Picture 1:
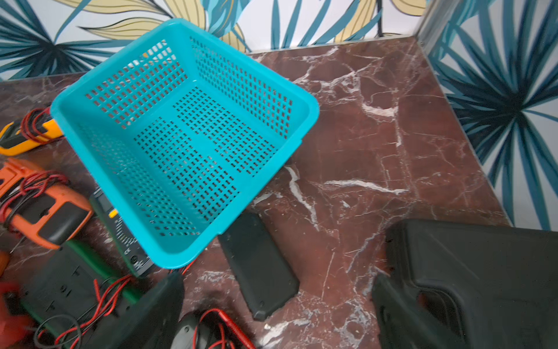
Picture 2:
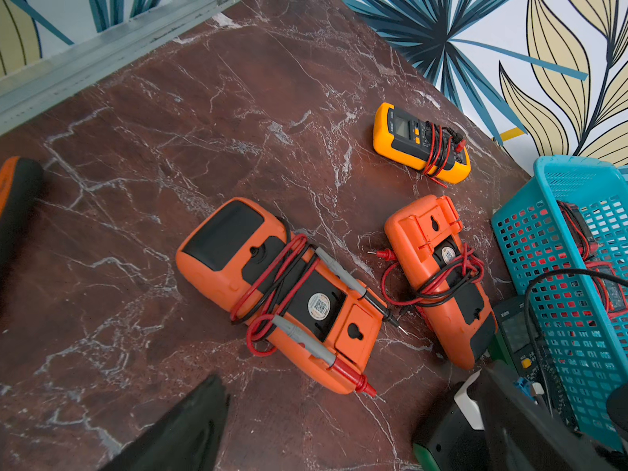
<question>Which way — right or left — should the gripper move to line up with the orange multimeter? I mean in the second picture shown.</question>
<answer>right</answer>
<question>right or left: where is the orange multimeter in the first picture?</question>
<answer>left</answer>
